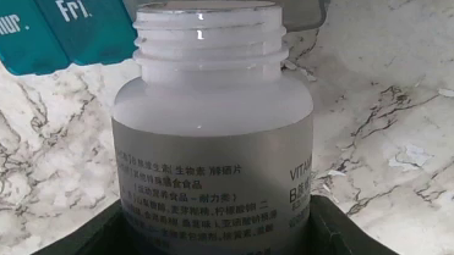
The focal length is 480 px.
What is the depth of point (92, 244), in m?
0.102
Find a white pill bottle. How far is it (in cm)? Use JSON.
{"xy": [212, 126], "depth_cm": 9.8}
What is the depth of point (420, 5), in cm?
14.0
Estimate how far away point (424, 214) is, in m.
0.196
